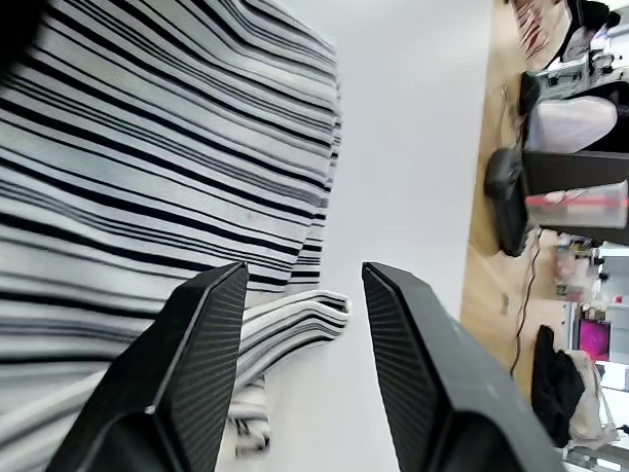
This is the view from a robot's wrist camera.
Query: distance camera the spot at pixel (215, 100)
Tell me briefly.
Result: The estimated depth of the spot at pixel (215, 100) from the camera is 14.6 cm.
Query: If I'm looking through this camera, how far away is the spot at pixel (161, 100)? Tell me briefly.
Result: The camera sees the spot at pixel (161, 100) at a depth of 13.0 cm.
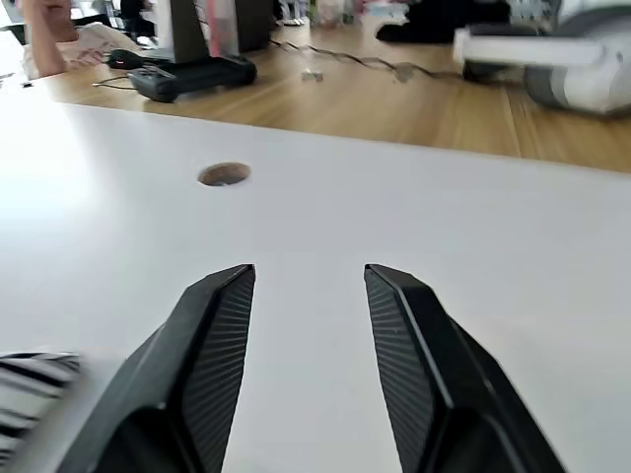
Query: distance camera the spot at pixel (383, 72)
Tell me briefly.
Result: The estimated depth of the spot at pixel (383, 72) from the camera is 63.1 cm.
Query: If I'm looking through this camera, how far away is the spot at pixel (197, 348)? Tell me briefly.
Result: The camera sees the spot at pixel (197, 348) at a depth of 6.0 cm.
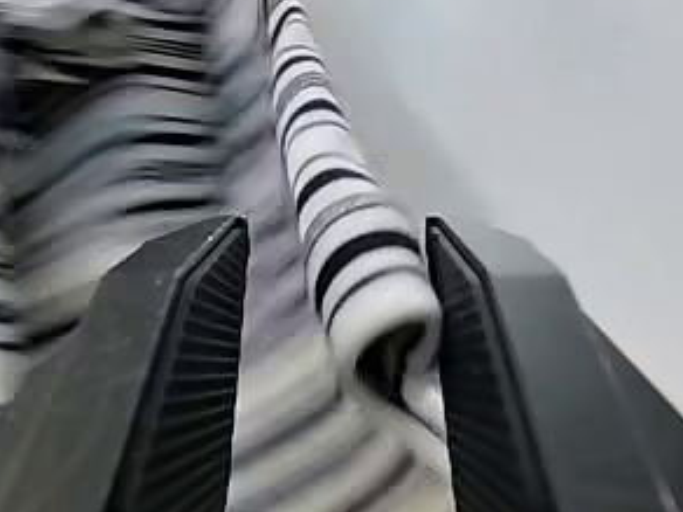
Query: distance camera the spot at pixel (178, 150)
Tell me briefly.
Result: The estimated depth of the spot at pixel (178, 150) from the camera is 19.4 cm.
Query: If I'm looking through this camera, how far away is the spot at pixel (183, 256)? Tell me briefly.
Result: The camera sees the spot at pixel (183, 256) at a depth of 8.1 cm.
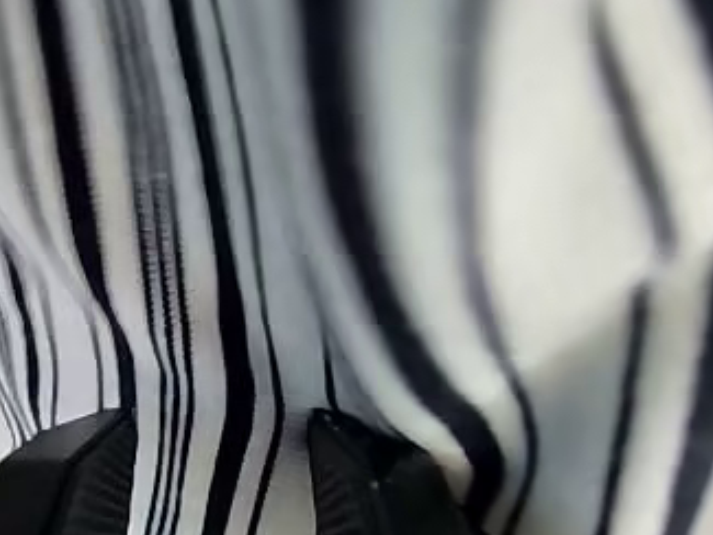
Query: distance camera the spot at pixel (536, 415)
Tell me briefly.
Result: The estimated depth of the spot at pixel (536, 415) from the camera is 7.4 cm.
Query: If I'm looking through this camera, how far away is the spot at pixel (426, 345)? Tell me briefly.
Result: The camera sees the spot at pixel (426, 345) at a depth of 7.5 cm.
